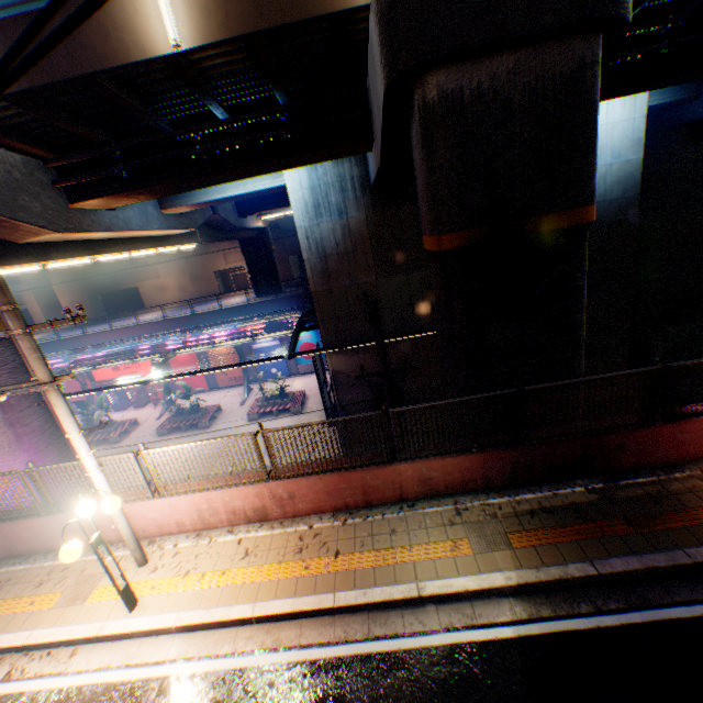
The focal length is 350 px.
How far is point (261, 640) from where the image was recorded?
5.57 m

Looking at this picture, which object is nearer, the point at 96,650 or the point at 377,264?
the point at 96,650

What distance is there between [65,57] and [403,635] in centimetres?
1188

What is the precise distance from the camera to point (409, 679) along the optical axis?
4.77 m

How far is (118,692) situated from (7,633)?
289 centimetres

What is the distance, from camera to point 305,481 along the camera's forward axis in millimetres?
7262

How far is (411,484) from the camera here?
7262 millimetres

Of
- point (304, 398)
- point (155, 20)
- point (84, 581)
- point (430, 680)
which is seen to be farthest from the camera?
point (304, 398)

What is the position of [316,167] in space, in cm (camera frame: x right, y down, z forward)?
(-151, -801, 1530)

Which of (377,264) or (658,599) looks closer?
(658,599)

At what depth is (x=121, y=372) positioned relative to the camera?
31.5 metres

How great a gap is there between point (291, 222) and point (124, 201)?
36797 millimetres

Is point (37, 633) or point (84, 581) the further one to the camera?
point (84, 581)

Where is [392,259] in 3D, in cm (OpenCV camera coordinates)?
(194, -433, 1658)

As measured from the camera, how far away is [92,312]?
51250 millimetres

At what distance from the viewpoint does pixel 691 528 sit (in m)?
5.74

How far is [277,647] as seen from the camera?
5453 mm

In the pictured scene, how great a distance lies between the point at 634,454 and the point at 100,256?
1824cm

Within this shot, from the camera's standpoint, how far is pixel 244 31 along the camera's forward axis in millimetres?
6629

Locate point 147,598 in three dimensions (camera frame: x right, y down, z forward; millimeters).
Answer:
(-3743, 4530, 6457)

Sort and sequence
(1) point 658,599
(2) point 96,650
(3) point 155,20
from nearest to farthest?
1. (1) point 658,599
2. (2) point 96,650
3. (3) point 155,20

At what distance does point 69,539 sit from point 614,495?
1143 cm

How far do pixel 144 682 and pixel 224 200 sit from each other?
54.9ft
